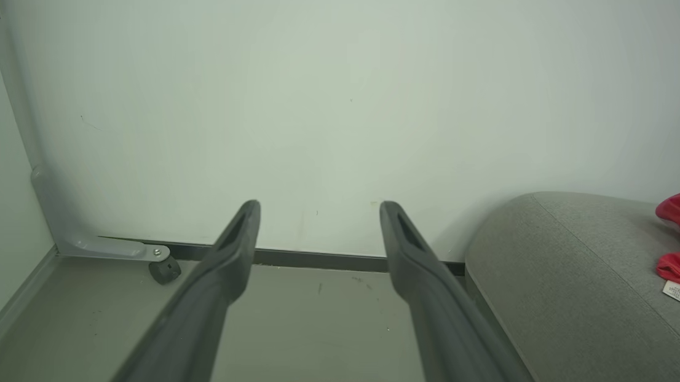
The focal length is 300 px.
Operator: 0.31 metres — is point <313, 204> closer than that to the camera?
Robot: nope
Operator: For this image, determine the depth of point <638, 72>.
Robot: approximately 0.556 metres
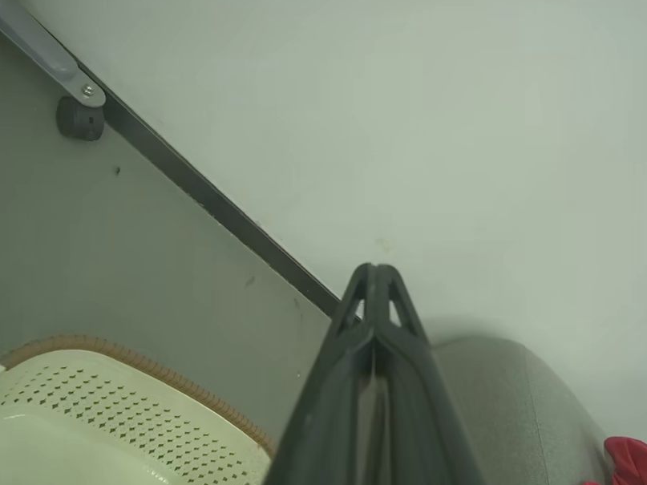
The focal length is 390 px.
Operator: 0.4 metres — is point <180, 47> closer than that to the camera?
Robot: nope
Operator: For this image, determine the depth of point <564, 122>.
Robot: approximately 0.451 metres
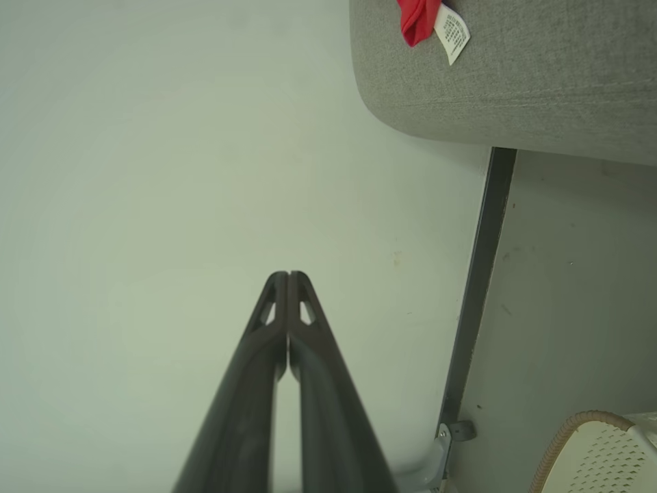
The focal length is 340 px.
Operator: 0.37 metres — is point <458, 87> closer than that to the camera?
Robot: yep
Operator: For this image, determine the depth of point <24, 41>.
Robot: approximately 0.378 metres
